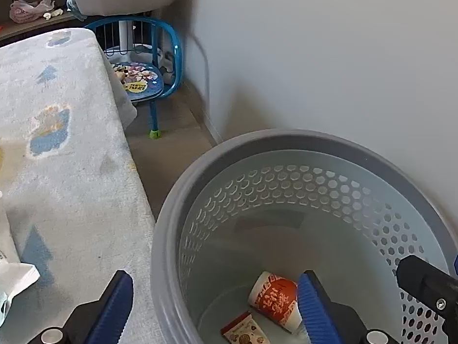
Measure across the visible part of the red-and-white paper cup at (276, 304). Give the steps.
Actual size ≈ 6.1 cm
Opposite edges: (268, 318), (293, 280)
Apparent size = √((293 - 268)² + (318 - 280)²) = 45 px
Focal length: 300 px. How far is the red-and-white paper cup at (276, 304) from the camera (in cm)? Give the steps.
Distance = focal length · actual size / apparent size = 300 · 6.1 / 45 = 40.7 cm
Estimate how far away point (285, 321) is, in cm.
36.9
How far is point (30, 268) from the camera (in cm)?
15.6
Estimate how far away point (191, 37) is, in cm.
86.9
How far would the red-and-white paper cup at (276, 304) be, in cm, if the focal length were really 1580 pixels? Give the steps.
Distance = focal length · actual size / apparent size = 1580 · 6.1 / 45 = 214.2 cm
